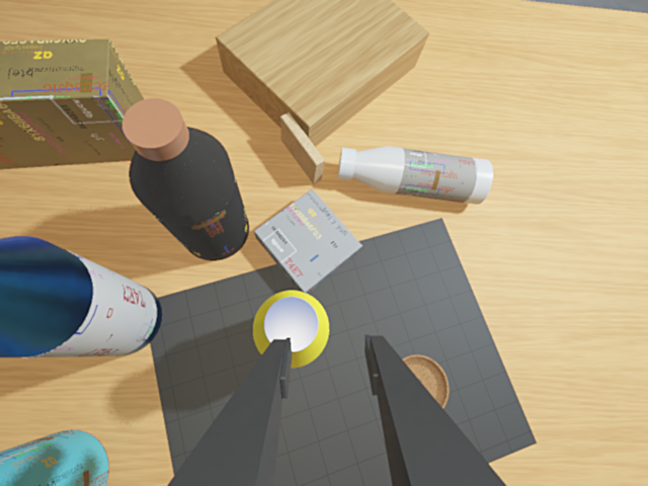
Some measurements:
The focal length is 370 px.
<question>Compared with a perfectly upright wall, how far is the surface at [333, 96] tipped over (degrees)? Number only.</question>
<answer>90</answer>
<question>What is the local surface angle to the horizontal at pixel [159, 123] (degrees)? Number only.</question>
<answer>0</answer>
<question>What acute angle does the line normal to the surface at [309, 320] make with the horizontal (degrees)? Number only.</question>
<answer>90</answer>
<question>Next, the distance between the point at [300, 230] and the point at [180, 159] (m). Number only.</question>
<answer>0.144</answer>
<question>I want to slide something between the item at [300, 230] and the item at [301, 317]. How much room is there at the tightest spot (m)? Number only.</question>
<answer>0.011</answer>
